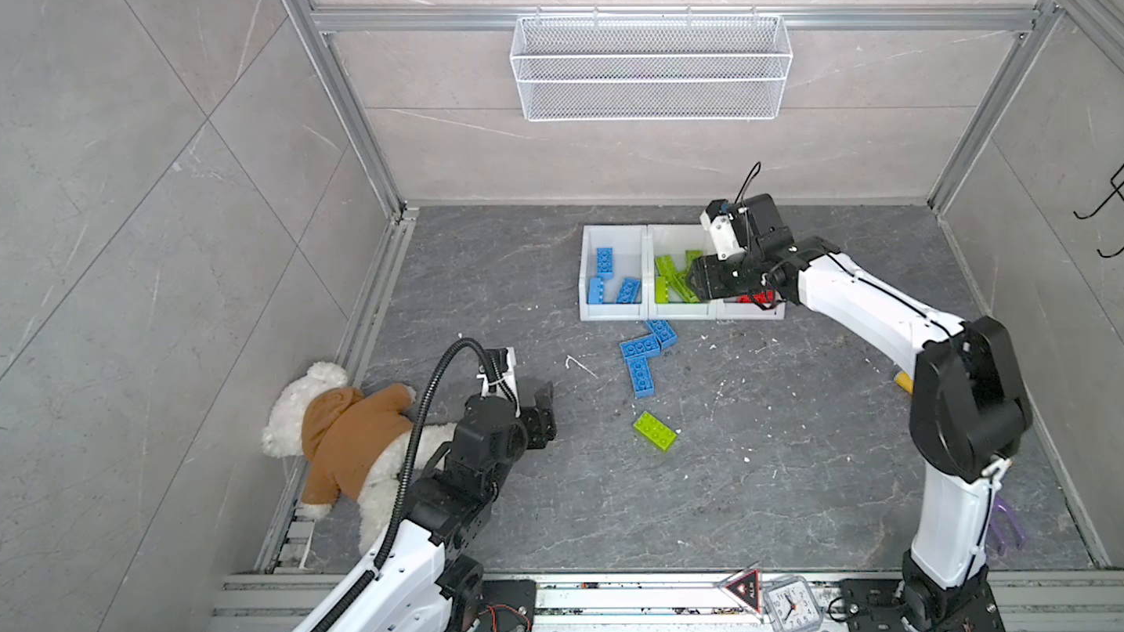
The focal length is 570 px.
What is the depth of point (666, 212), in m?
1.218
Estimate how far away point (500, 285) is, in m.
1.098
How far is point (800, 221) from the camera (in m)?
1.210
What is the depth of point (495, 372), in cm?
71.2
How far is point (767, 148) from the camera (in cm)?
116.4
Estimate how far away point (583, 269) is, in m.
1.024
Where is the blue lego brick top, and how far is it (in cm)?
(666, 334), 100.5 cm
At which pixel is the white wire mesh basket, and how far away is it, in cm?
(738, 75), 90.0 cm
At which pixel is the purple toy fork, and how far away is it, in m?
(1016, 538), 0.809 m
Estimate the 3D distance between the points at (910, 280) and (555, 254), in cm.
70.1
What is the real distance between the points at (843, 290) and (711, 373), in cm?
40.6
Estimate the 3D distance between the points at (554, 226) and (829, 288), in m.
0.693
